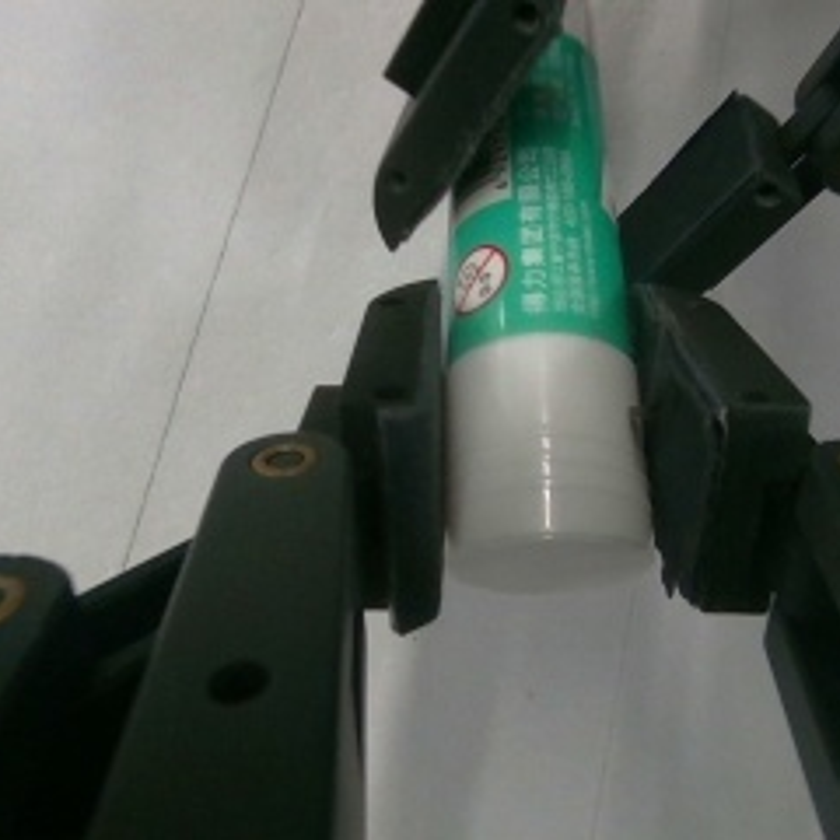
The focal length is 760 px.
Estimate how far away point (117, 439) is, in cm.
13.9
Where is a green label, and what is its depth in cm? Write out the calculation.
Position in the image: (533, 243)
Edge pixels: (457, 199), (604, 193)
Span in pixels = √((604 - 457)² + (199 - 193)²) = 147 px
Real span ≈ 1.9 cm
Depth = focal length × real span / span in pixels = 760 × 1.9 / 147 = 9.8 cm
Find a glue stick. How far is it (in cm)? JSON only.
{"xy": [544, 488], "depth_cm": 7.7}
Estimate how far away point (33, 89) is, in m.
0.150
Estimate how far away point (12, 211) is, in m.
0.145
